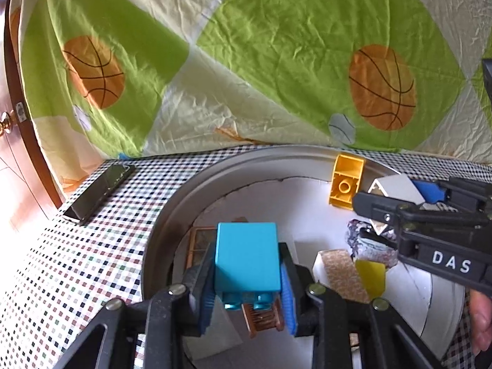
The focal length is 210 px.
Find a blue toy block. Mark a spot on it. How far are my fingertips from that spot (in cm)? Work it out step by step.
Where the fingertips would meet: at (246, 250), depth ≈ 13.1 cm
Blue toy block: at (246, 256), depth ≈ 10.0 cm
Ahead = object depth - fingertip depth = 10.0 - 13.1 = -3.1 cm
Right of the fingertips ≈ 0.0 cm
Down from the fingertips ≈ -0.5 cm
Straight-line distance = sqrt(ahead^2 + right^2 + down^2) = sqrt((-3.1)^2 + 0.0^2 + (-0.5)^2) = 3.1 cm
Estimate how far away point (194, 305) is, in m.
0.070
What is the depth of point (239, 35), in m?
0.248
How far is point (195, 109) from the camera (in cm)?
33.9
